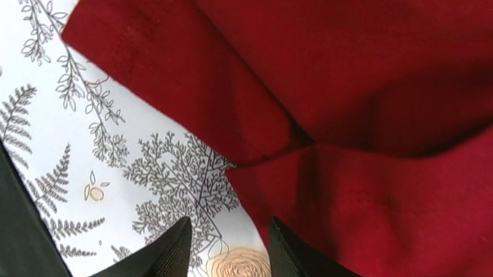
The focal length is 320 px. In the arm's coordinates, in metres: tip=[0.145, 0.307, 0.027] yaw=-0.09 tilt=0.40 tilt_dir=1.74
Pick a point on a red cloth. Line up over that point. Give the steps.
Red cloth: at (377, 67)
Where the gripper would land: (231, 210)
Gap right in the image ≈ 0.048 m
Gap up in the image ≈ 0.072 m
Image right, in the arm's axes = (cos(yaw), sin(yaw)) = (cos(-0.09), sin(-0.09)) = (0.996, -0.090)
Image up, in the arm's axes = (-sin(yaw), cos(yaw)) = (0.090, 0.996)
Move = gap right × image right + gap up × image up = 0.048 × (0.996, -0.090) + 0.072 × (0.090, 0.996) = (0.054, 0.067) m
Goal = tip + move = (0.145, 0.307) + (0.054, 0.067) = (0.199, 0.374) m
Distance to move = √(0.054² + 0.067²) = 0.086 m
Lined up before the move (within 0.02 m)? 0.086 ≥ 0.02, so no
